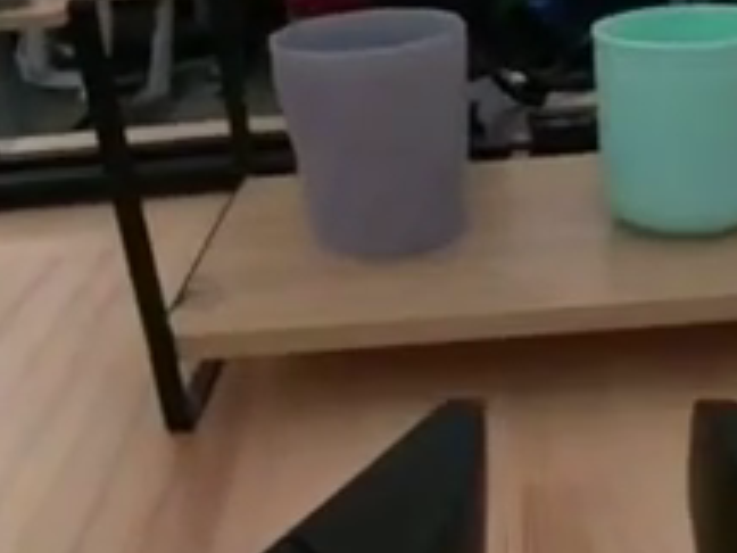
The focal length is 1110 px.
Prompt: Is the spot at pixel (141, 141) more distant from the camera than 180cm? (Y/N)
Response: N

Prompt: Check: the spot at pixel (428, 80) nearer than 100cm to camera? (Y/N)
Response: Y

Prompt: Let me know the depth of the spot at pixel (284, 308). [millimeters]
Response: 478mm

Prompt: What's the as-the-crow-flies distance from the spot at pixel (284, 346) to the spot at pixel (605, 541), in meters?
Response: 0.157m

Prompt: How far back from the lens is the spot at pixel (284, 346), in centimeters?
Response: 46.5cm

